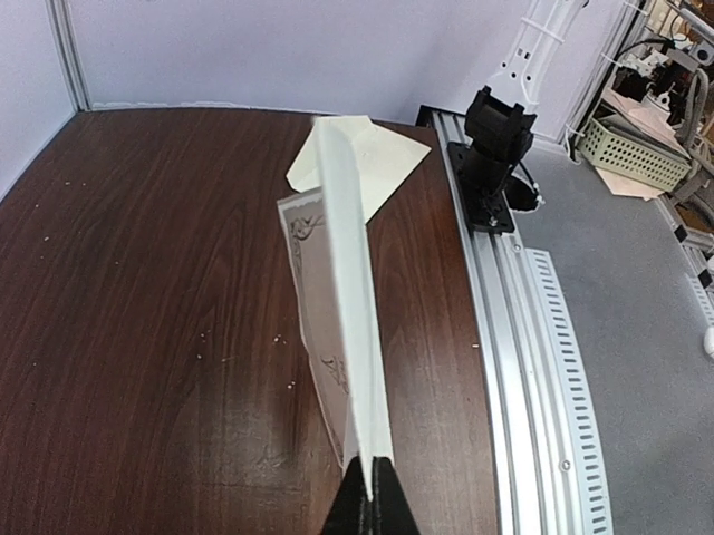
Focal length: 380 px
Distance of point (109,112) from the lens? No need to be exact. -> approximately 54 cm
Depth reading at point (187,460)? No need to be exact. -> approximately 26 cm
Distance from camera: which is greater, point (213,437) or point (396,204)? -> point (396,204)
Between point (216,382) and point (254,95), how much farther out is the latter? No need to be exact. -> approximately 30 cm
